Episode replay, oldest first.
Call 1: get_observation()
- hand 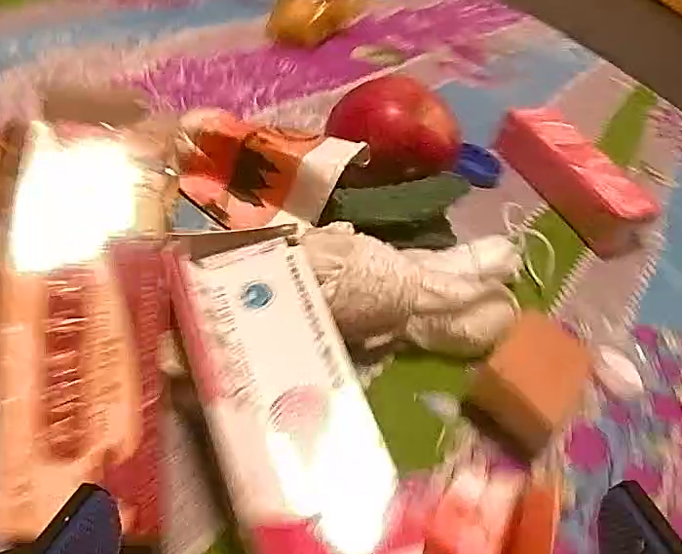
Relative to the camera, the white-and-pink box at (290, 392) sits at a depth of 181 mm.
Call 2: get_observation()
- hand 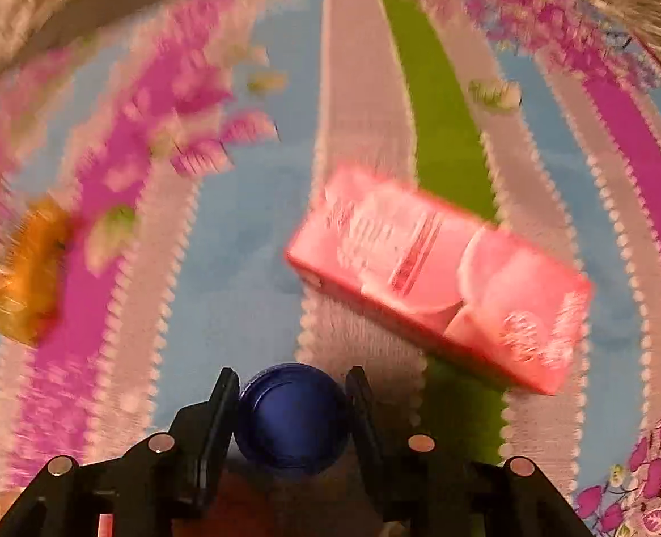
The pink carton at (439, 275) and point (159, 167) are 201 mm apart.
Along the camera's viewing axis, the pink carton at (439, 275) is 142 mm out.
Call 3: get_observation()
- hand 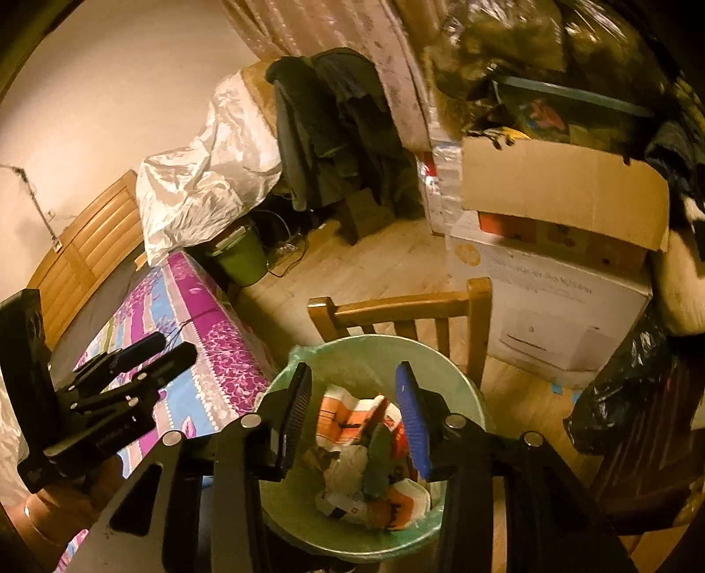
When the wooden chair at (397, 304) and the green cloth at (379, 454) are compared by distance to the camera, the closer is the green cloth.
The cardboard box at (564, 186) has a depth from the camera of 290 mm.
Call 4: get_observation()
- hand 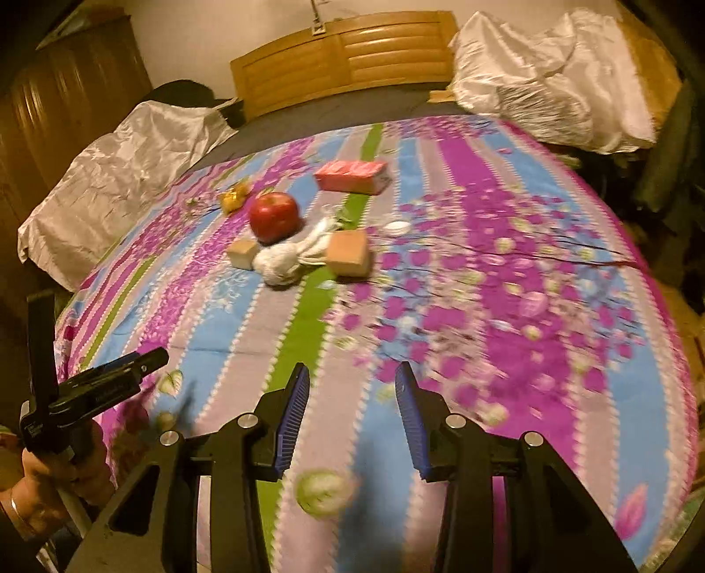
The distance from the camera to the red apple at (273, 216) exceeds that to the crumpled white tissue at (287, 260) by 70 mm.
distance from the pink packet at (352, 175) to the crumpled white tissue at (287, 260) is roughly 215 mm
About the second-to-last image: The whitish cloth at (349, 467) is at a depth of 272 mm.
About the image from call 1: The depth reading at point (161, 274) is 192 mm.
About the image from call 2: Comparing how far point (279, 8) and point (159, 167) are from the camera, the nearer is point (159, 167).
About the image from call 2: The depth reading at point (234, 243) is 193 mm.
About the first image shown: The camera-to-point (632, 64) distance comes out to 767 mm.
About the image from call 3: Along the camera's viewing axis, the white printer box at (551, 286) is 462 mm out.
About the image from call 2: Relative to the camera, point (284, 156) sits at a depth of 215 mm.
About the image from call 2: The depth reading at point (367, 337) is 168 mm.
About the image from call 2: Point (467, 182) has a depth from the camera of 197 mm.
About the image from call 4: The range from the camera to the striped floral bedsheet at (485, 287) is 235 mm.
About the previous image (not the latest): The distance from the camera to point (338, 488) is 266 mm.
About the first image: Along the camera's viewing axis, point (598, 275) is 343 mm out.
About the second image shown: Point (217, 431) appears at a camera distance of 84 mm.
